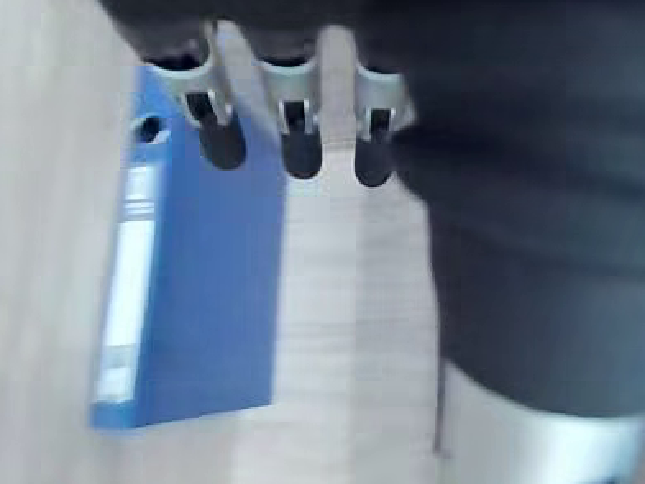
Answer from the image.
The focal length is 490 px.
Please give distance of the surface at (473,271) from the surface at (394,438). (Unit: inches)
17in
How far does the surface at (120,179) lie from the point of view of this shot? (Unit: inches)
14in
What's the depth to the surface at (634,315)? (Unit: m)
0.07m
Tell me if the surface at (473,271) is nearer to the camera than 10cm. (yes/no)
yes
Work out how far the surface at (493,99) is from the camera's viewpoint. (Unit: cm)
6cm
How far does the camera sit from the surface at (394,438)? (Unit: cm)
46cm
